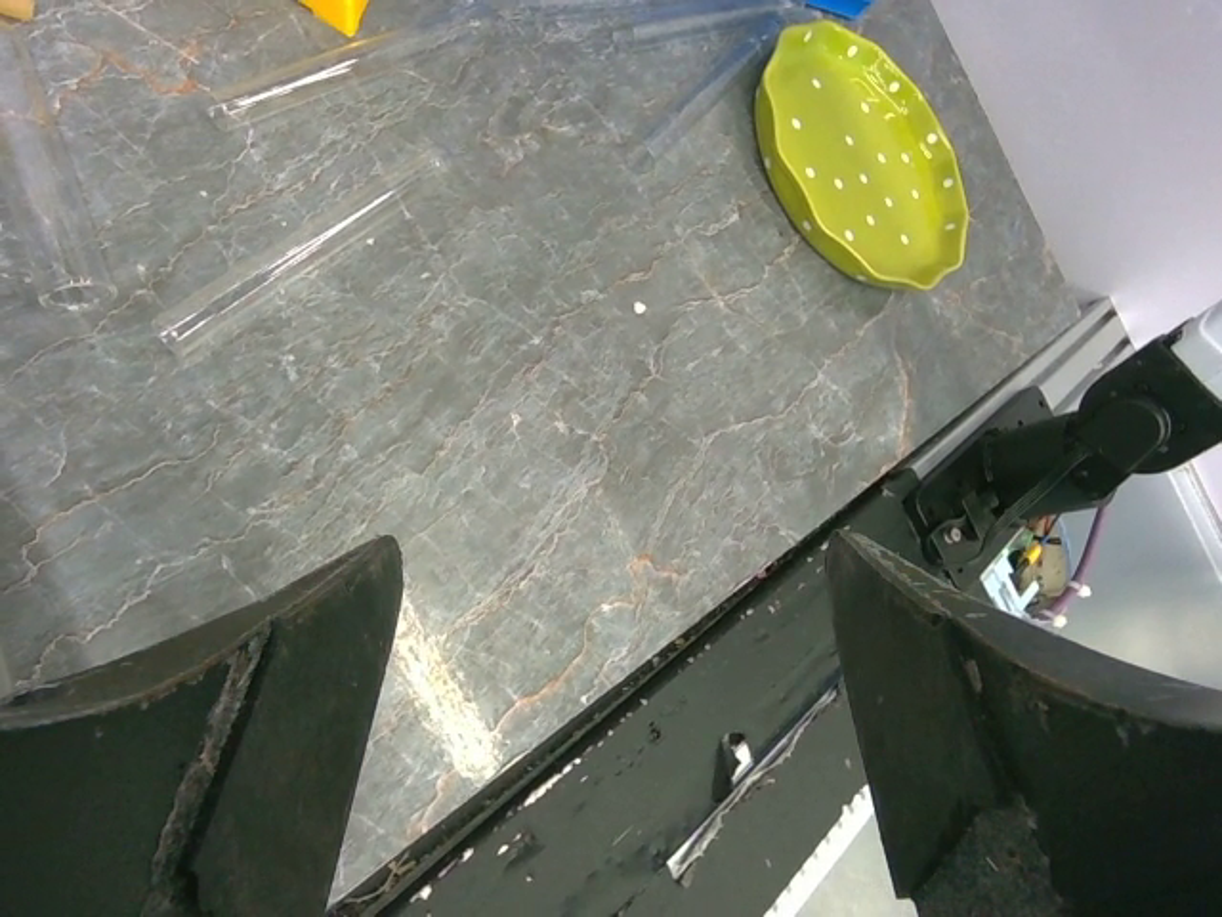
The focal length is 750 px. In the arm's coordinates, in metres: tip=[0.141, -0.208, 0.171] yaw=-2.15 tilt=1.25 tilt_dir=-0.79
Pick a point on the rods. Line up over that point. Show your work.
Rods: at (289, 268)
Where the gripper would land: (389, 623)
Offset right in the image ~ -0.052 m
Offset up in the image ~ 0.136 m
Image right, in the arm's axes = (cos(yaw), sin(yaw)) = (cos(-2.15), sin(-2.15)) = (-0.547, -0.837)
Image up, in the arm's axes = (-sin(yaw), cos(yaw)) = (0.837, -0.547)
Move = offset right * image right + offset up * image up = -0.052 * (-0.547, -0.837) + 0.136 * (0.837, -0.547) = (0.142, -0.031) m
New position = tip + move = (0.141, -0.208) + (0.142, -0.031) = (0.283, -0.239) m
Distance to move = sqrt(0.142**2 + (-0.031)**2) = 0.145 m
Already lined up (within 0.02 m)? 0.145 >= 0.02, so no
